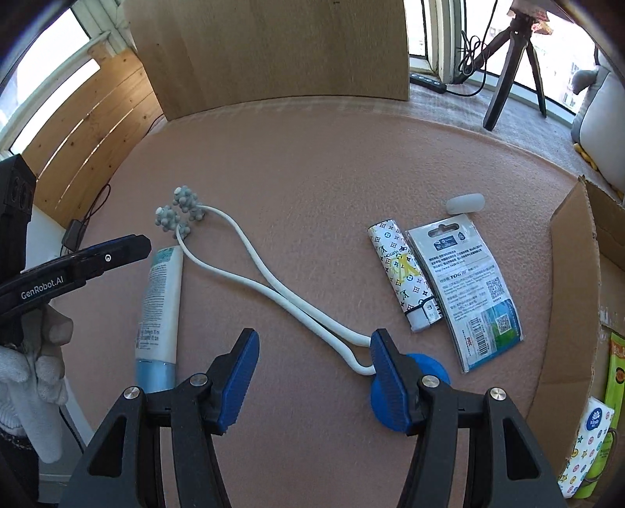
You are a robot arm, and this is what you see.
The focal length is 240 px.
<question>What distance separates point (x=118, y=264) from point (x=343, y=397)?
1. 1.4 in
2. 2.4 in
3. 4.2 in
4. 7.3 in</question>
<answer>4</answer>
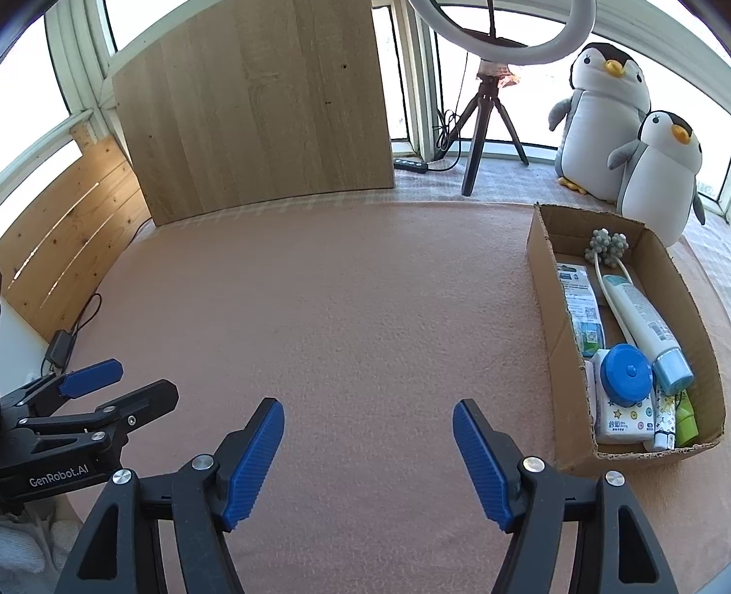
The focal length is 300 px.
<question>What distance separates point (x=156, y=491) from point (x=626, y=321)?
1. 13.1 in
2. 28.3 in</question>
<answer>1</answer>
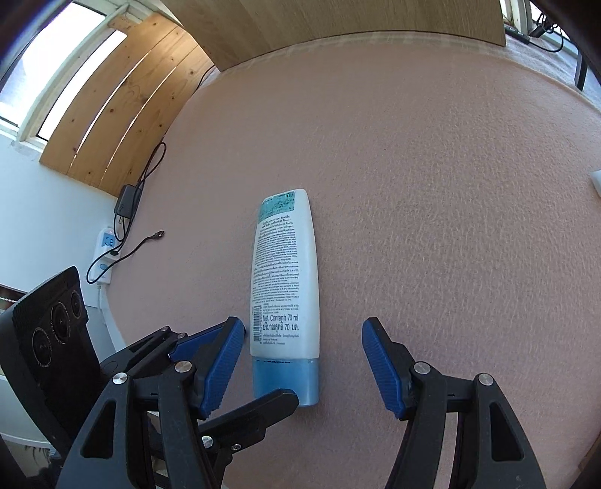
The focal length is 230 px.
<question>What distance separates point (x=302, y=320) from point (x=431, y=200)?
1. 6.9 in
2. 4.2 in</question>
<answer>2</answer>
